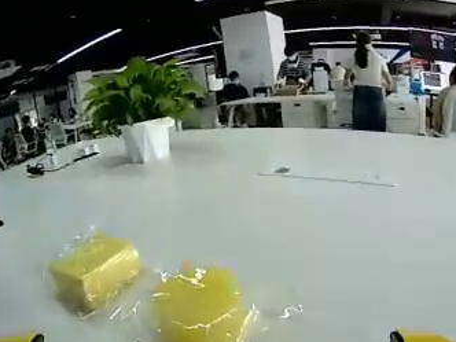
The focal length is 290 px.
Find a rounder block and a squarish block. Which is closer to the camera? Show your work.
Rounder block: at (199, 315), depth ≈ 20.8 cm
Squarish block: at (95, 269), depth ≈ 28.8 cm
Depths: 20.8 < 28.8
Closer: rounder block
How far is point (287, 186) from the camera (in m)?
0.556
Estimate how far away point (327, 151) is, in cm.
78.5
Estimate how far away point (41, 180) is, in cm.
93.6
